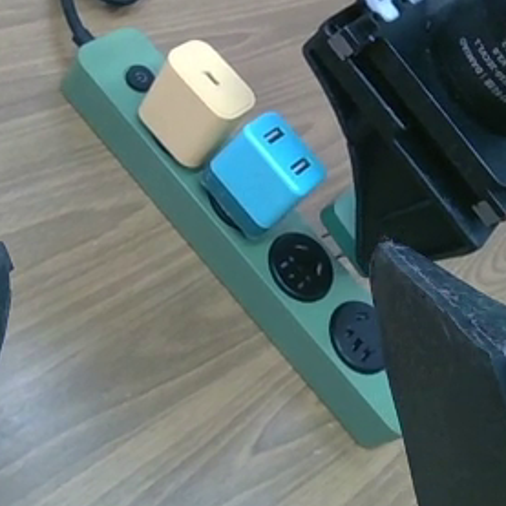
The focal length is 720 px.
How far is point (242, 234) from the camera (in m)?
0.346
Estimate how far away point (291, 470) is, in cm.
32.9
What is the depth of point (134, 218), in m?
0.359
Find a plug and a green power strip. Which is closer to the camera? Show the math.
Plug: at (263, 172), depth ~ 31.1 cm
Green power strip: at (97, 90), depth ~ 35.6 cm
Depths: 31.1 < 35.6
Answer: plug
